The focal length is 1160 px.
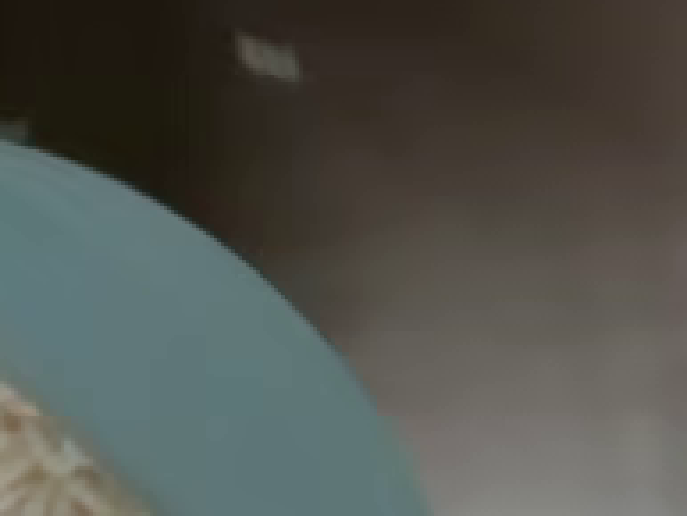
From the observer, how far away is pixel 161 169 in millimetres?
223

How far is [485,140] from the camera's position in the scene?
0.718ft

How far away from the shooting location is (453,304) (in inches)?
8.66

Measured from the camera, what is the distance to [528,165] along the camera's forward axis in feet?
0.717

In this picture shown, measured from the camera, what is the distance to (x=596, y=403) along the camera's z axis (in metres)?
0.218

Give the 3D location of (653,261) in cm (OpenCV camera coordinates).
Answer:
(5.9, 0.1, 21.7)

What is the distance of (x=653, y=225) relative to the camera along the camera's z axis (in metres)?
0.217

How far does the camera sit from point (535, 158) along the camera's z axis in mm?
218

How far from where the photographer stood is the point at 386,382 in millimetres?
221

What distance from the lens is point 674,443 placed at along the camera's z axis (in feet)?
0.714

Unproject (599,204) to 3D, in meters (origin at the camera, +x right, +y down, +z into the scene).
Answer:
(0.049, -0.010, 0.218)

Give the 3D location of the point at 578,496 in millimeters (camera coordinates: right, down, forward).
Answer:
(46, 47, 219)
